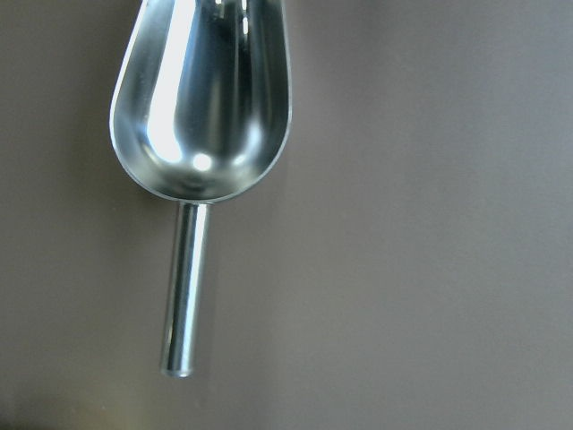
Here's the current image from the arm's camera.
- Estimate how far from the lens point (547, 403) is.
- Its depth is about 25.7 cm.
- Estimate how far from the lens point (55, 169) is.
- Its depth is about 26.3 cm.
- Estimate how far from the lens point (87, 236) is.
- Its depth is about 26.6 cm.
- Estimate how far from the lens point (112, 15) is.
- Its depth is about 25.1 cm.
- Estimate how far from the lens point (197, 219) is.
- Its depth is about 26.0 cm.
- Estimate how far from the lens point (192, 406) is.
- Its depth is about 27.4 cm.
